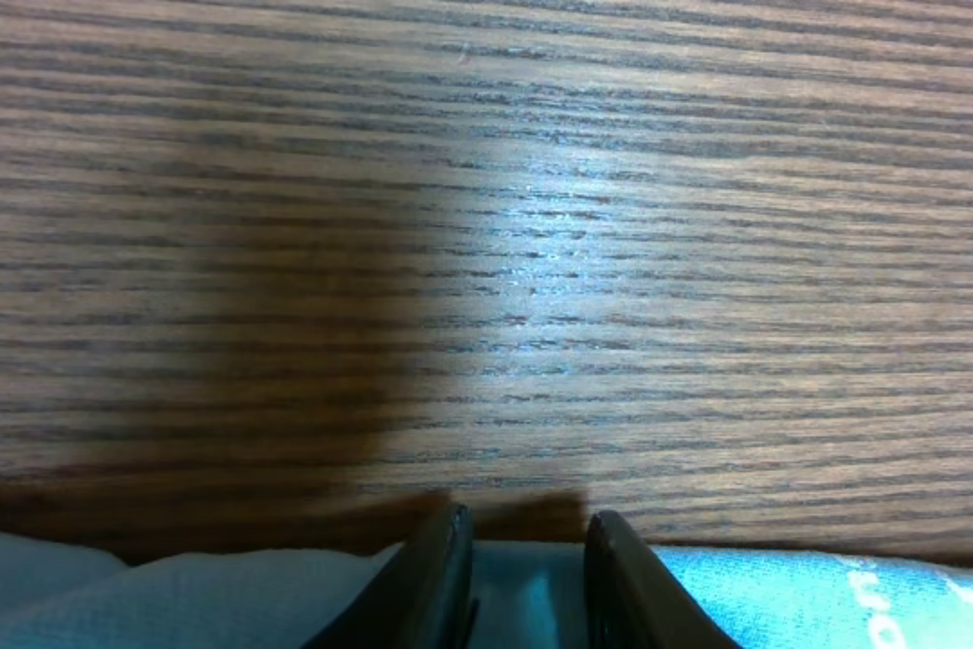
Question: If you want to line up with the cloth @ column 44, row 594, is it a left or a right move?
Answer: Left

